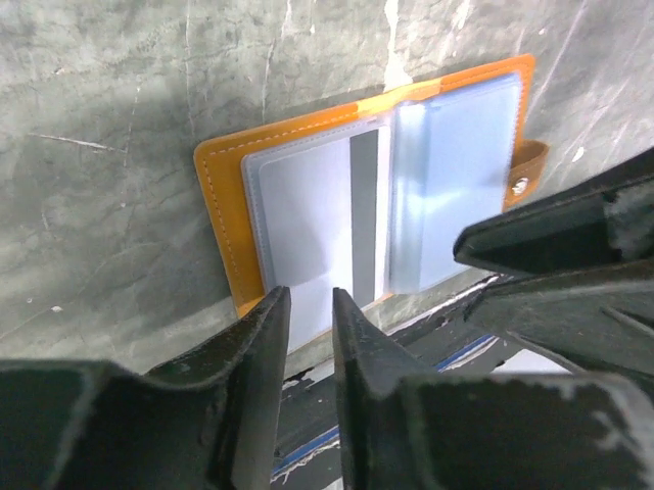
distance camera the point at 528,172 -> 21.5 centimetres
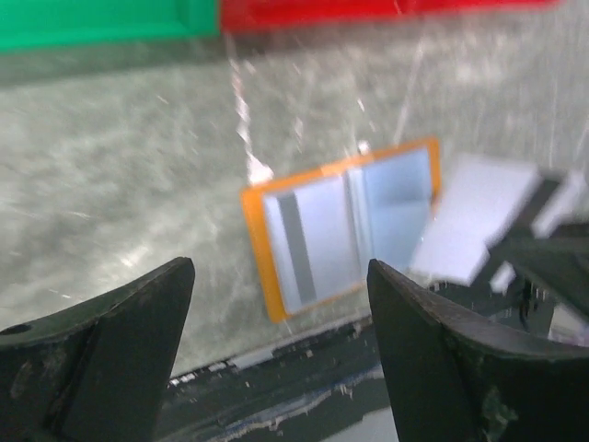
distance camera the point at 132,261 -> 22.0 centimetres
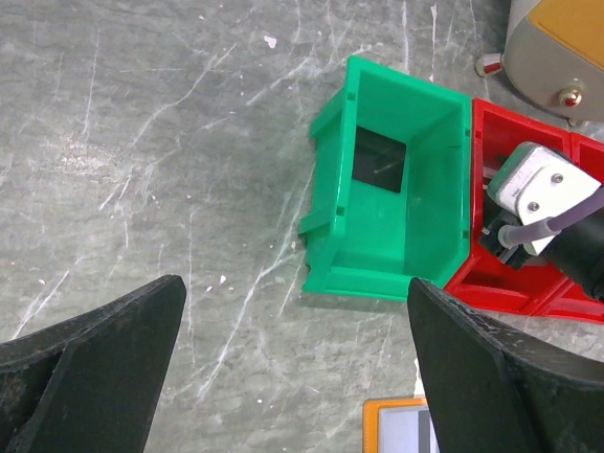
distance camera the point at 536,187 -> 23.6 centimetres
